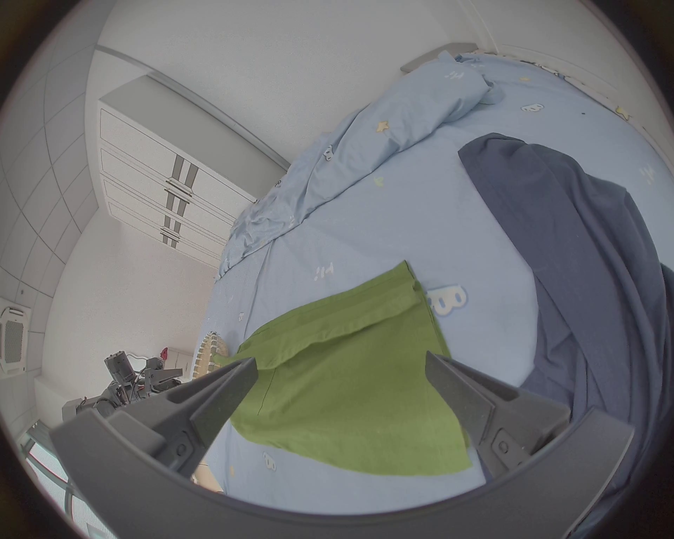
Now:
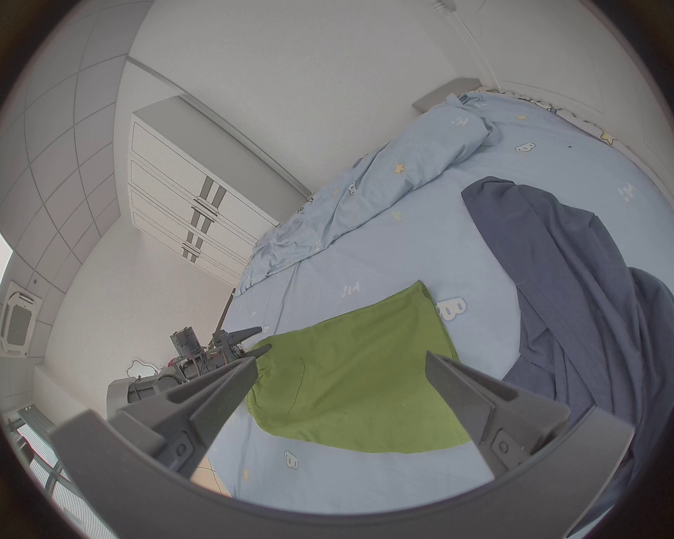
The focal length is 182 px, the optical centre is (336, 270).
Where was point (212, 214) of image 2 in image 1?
[186, 195]
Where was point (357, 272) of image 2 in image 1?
[332, 250]
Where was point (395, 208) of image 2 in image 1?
[377, 173]
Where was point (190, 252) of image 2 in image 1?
[169, 237]
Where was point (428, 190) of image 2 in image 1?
[416, 151]
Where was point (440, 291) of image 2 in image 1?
[432, 276]
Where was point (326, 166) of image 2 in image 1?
[306, 136]
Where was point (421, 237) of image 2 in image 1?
[408, 206]
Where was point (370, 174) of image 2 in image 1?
[349, 136]
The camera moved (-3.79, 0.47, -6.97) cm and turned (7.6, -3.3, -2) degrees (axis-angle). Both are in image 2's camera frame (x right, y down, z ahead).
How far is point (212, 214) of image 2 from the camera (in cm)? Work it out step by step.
Same point in image 1: (186, 195)
Lens distortion: too large to triangulate
Depth by eye ≈ 132.3 cm
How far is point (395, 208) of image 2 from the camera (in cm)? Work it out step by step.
Same point in image 1: (377, 173)
Lens distortion: too large to triangulate
Depth by eye ≈ 47.4 cm
